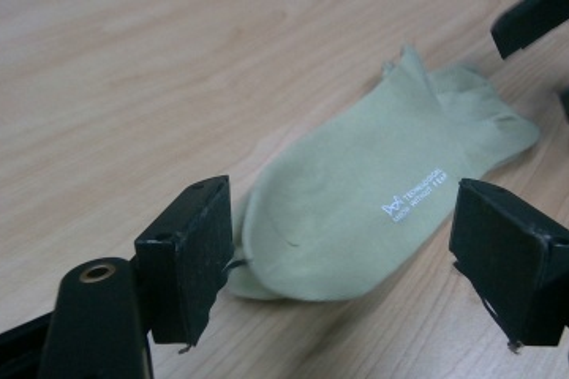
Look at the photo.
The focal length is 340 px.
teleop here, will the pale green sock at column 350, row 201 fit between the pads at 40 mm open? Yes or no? no
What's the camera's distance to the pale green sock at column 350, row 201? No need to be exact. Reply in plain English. In camera coordinates, the pale green sock at column 350, row 201 has a depth of 16 cm.
